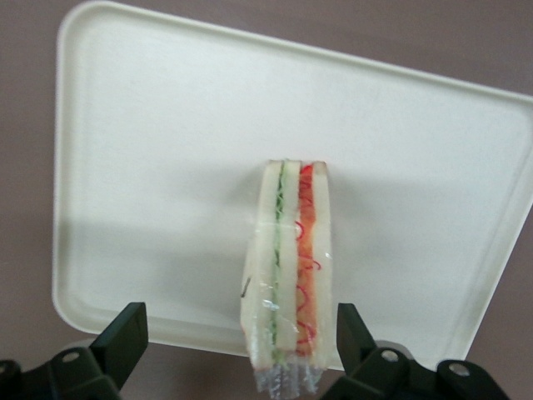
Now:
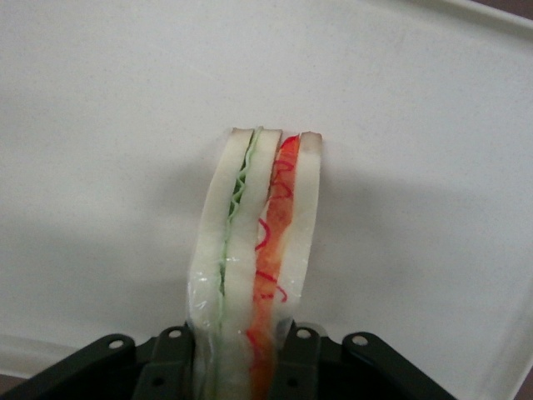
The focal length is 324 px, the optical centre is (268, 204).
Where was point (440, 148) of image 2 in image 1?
[410, 163]
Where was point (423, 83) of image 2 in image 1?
[394, 121]
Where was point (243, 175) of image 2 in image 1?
[281, 193]
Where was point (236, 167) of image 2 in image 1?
[275, 187]
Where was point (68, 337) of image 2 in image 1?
[159, 308]
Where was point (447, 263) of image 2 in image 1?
[421, 241]
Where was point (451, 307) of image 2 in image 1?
[427, 272]
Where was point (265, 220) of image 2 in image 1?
[299, 221]
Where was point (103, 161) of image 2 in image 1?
[183, 186]
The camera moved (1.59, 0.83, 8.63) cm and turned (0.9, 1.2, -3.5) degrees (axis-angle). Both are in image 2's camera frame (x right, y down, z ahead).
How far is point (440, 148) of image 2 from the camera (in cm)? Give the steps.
Match in image 1: (410, 163)
Lens distortion: small
With the camera's turn undone = (410, 163) rotated by (-0.9, -1.2, 3.5) degrees = (404, 177)
Parallax in x = 404 - 440 = -36 px
Pixels from centre = 404 - 268 = 136 px
Depth = (focal length * move right - pixels from centre * move ahead) / parallax = (324 * 1.59 - 136 * 8.63) / (-36) = (515.16 - 1173.68) / (-36) = -658.52 / (-36) = 18.3 cm
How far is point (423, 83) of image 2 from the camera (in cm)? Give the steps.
Match in image 1: (394, 121)
Lens distortion: small
With the camera's turn undone = (394, 121) rotated by (-0.9, -1.2, 3.5) degrees = (390, 135)
Parallax in y = 135 - 83 = 52 px
Pixels from centre = 135 - 204 = -69 px
Depth = (focal length * move down - pixels from centre * move ahead) / parallax = (324 * 0.83 - (-69) * 8.63) / 52 = (268.92 - (-595.47)) / 52 = 864.39 / 52 = 16.6 cm
